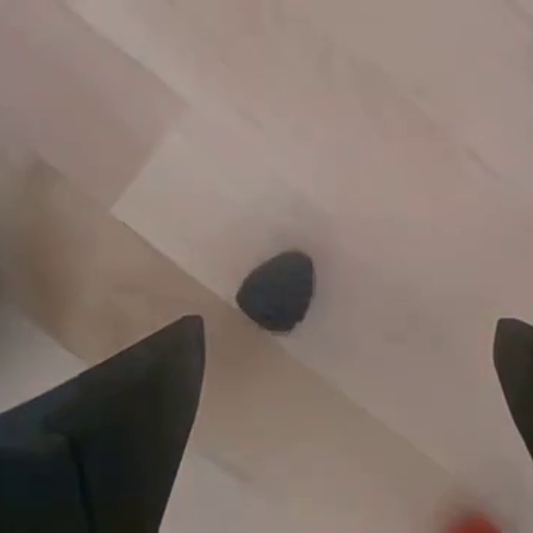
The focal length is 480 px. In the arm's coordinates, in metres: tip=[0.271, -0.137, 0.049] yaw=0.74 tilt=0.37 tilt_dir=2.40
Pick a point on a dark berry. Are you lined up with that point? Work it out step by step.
Dark berry: at (277, 289)
Where the gripper would land: (346, 320)
Gap right in the picture ≈ -0.023 m
Gap up in the picture ≈ 0.012 m
Picture right, in the arm's axes = (cos(yaw), sin(yaw)) = (cos(0.74), sin(0.74)) = (0.738, 0.674)
Picture up, in the arm's axes = (-sin(yaw), cos(yaw)) = (-0.674, 0.738)
Move = gap right × picture right + gap up × picture up = -0.023 × (0.738, 0.674) + 0.012 × (-0.674, 0.738) = (-0.025, -0.007) m
New position = tip + move = (0.271, -0.137) + (-0.025, -0.007) = (0.246, -0.144) m
Distance to move = √((-0.025)² + (-0.007)²) = 0.026 m
Lined up (within 0.02 m)? 0.026 ≥ 0.02, so no
